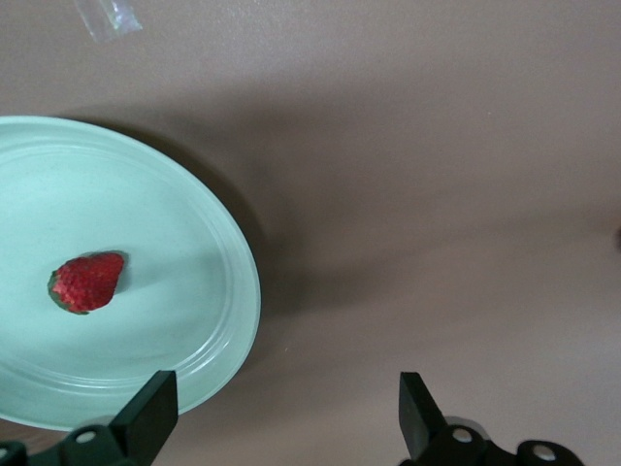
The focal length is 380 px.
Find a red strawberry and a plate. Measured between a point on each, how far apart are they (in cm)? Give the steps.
Red strawberry: pixel (82, 285), depth ≈ 20.1 cm
Plate: pixel (84, 188), depth ≈ 20.1 cm
Gap across the image ≈ 5.2 cm
Depth gap = 20.1 - 20.1 = 0.0 cm
Distance = √(gap across the image² + depth gap²) = √(5.2² + 0.0²) = 5.2 cm
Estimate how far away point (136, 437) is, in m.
0.116
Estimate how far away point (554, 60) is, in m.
0.209
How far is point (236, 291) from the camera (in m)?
0.228
